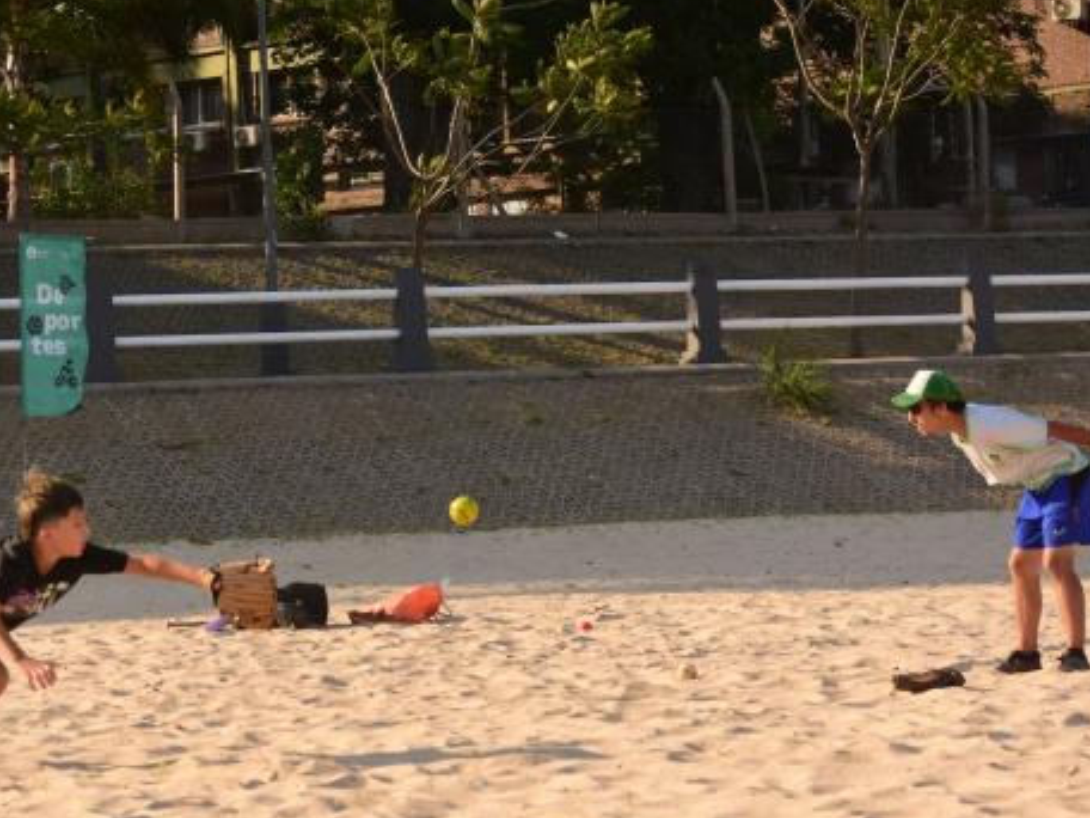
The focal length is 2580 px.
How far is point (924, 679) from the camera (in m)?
11.09
